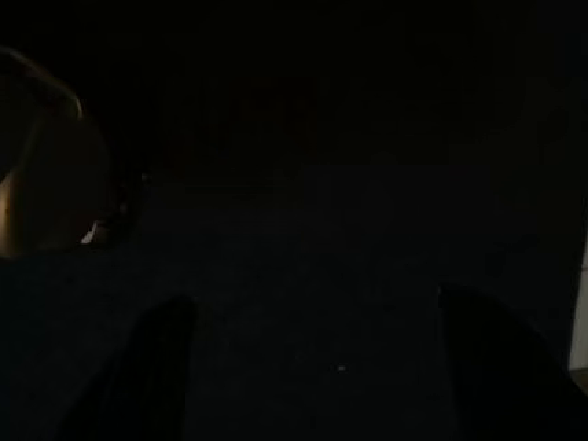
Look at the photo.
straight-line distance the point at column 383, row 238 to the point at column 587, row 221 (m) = 0.25
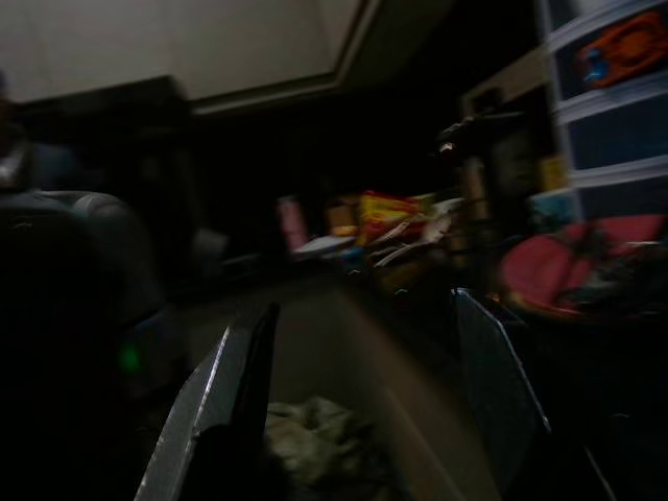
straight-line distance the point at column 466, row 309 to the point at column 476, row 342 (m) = 0.01
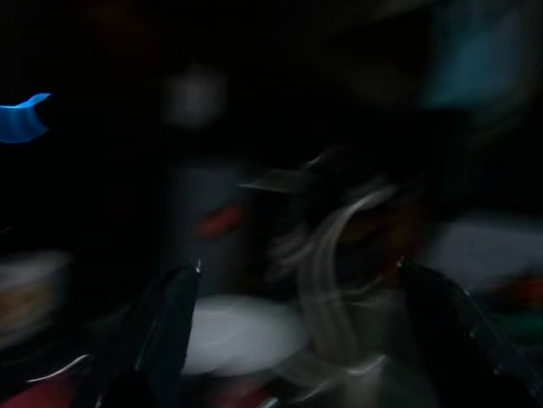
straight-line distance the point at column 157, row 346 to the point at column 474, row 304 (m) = 0.07
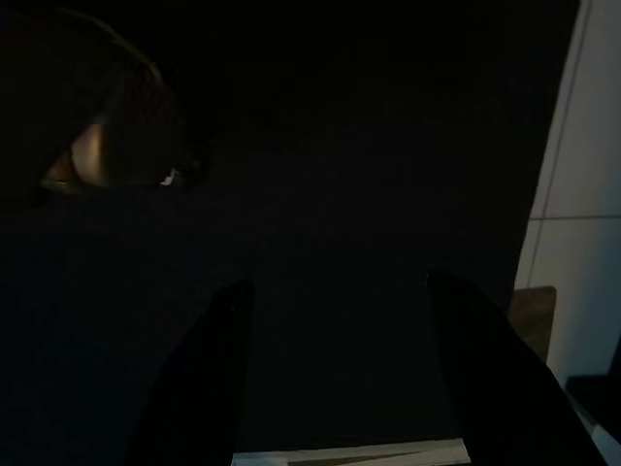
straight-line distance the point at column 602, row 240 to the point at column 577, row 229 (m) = 0.07
